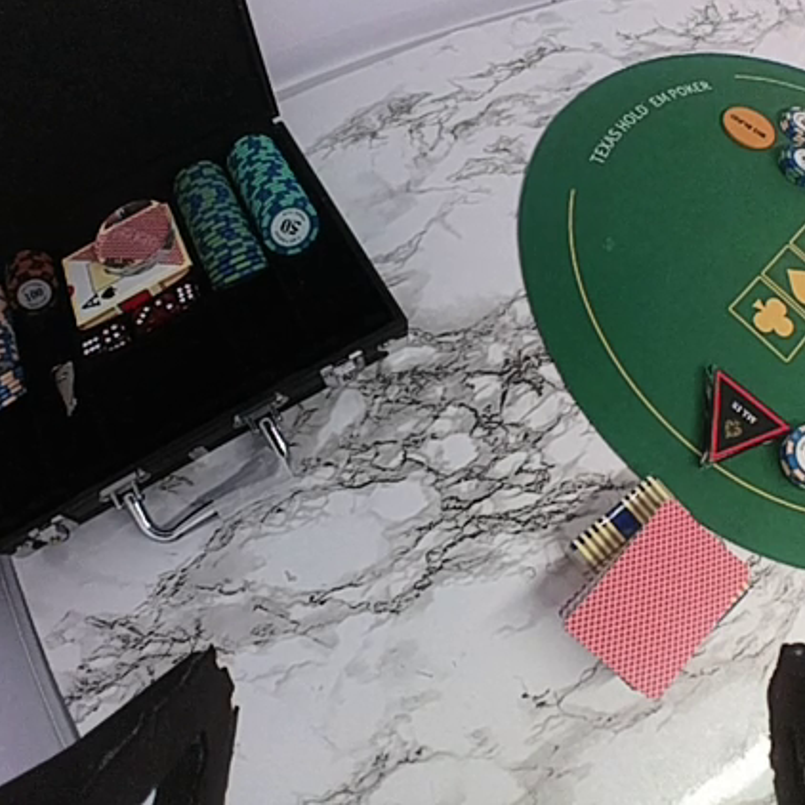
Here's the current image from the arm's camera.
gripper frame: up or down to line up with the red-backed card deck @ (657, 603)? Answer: down
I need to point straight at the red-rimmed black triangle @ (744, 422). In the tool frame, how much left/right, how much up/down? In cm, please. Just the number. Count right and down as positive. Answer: [15.5, 10.6]
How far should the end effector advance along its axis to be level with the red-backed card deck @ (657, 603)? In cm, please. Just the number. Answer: 16.5
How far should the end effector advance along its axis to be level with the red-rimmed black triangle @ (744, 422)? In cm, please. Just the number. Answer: 26.6
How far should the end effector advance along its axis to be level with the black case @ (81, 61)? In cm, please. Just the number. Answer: 31.5
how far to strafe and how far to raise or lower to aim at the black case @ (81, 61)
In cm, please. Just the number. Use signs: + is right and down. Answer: [-26.9, -12.6]
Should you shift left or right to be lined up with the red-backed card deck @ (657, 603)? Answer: right
